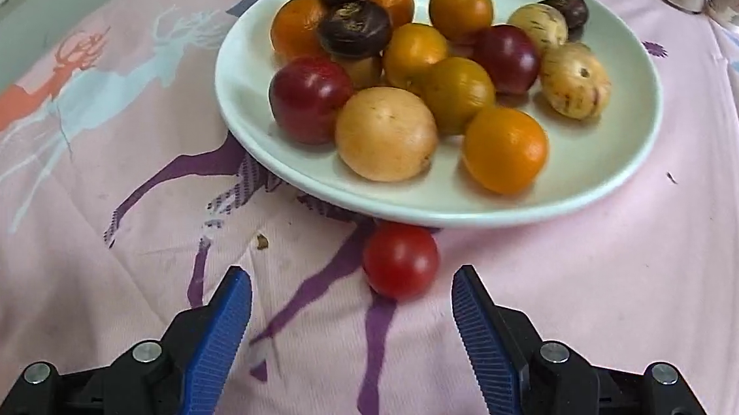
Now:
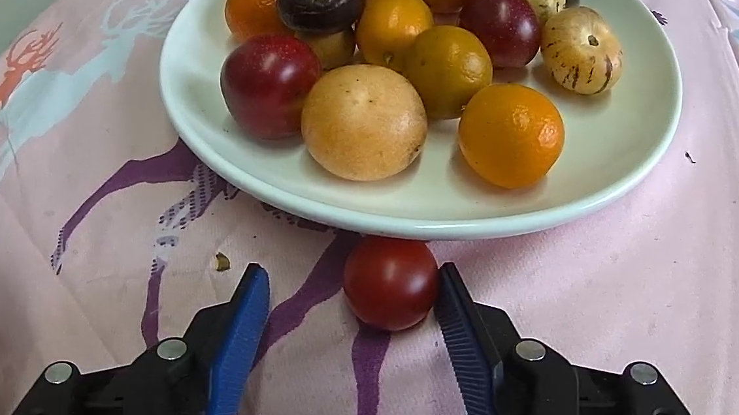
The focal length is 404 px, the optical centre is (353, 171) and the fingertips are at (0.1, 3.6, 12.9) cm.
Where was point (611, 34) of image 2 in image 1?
[601, 67]
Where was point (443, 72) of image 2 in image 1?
[452, 96]
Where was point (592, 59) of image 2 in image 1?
[582, 89]
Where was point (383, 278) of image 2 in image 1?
[394, 257]
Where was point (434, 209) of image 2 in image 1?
[439, 204]
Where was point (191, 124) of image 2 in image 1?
[243, 127]
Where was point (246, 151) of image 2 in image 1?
[288, 151]
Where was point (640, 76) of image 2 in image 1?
[625, 103]
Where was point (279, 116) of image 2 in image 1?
[317, 125]
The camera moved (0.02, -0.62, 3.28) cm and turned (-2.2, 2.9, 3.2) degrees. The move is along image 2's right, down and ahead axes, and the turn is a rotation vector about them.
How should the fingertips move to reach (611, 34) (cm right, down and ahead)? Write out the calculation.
Match in image 1: (601, 67)
Lens distortion: too large to triangulate
Depth by eye: about 14.7 cm
Right of the camera: about 11.6 cm
Down from the camera: about -6.2 cm
Offset = (right, down, depth) - fingertips = (11.6, -6.2, 14.7) - (0.1, 3.6, 12.9) = (11.5, -9.8, 1.8) cm
Between the fingers? no
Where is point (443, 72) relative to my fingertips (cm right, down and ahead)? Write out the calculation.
Match in image 1: (452, 96)
Lens distortion: small
Corrected for the turn = (452, 96) rotated by (2.2, -2.9, -3.2) degrees = (427, 76)
Parallax in x = 427 - 443 = -16 px
Pixels from centre = 427 - 353 = 74 px
Depth = (focal length * move right - pixels from centre * move ahead) / parallax = (404 * 0.02 - 74 * 3.28) / (-16) = (8.08 - 242.72) / (-16) = -234.64 / (-16) = 14.7 cm
Right of the camera: about 3.4 cm
Down from the camera: about -3.8 cm
Offset = (right, down, depth) - fingertips = (3.4, -3.8, 14.7) - (0.1, 3.6, 12.9) = (3.3, -7.4, 1.8) cm
Between the fingers? no
